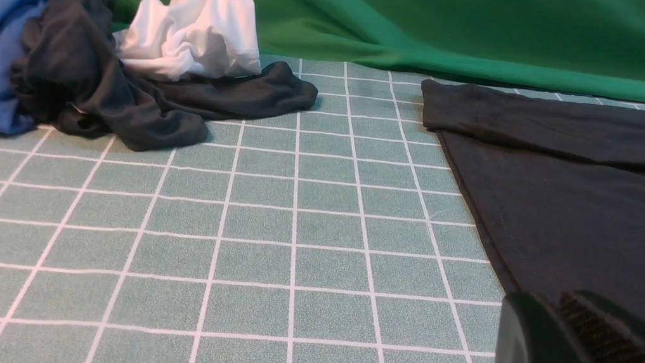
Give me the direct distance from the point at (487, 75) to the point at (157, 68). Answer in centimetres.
It's about 35.5 cm.
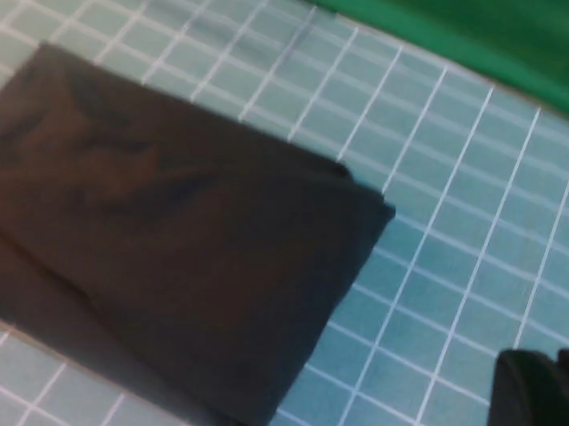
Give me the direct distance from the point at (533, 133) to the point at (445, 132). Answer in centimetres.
It's about 8.6 cm.
